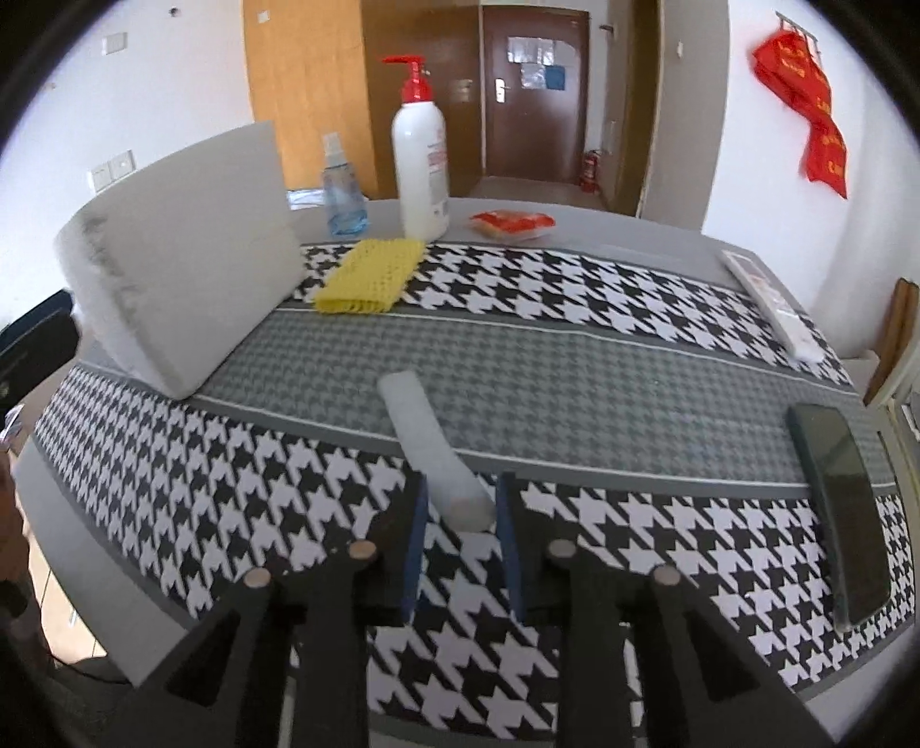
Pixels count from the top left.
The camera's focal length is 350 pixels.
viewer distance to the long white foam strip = 5.6 inches
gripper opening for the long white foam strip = 0.8 inches
